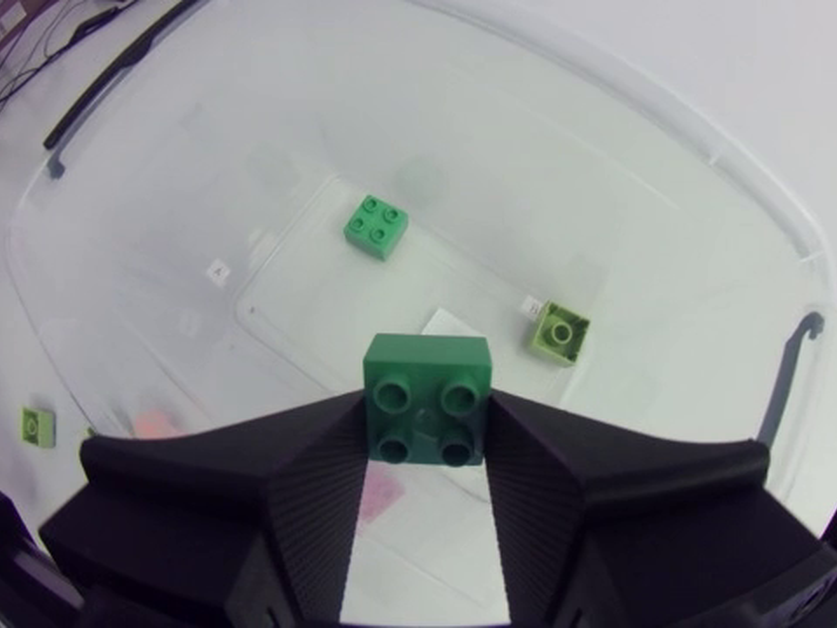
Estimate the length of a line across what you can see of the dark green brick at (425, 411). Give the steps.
Actual size: about 3.4 cm
Opposite edges: (424, 464), (428, 335)
Apparent size = sqrt((428 - 424)^2 + (464 - 335)^2) = 129 px
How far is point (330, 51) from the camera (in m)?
0.351
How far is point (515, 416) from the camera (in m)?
0.074
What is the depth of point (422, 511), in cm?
22.5
